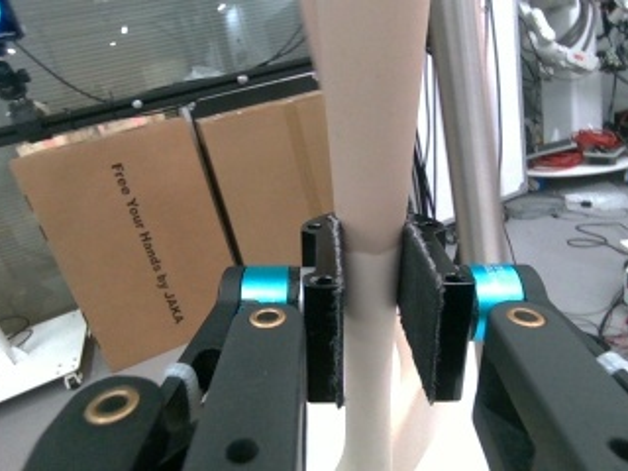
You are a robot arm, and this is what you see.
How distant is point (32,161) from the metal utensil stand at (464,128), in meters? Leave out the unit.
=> 1.697
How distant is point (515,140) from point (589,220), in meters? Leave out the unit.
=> 0.577
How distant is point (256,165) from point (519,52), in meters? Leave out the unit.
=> 1.522
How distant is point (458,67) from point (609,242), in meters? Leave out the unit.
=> 2.083
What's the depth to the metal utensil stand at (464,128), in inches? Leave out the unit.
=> 6.4
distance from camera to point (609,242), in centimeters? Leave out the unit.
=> 182.3
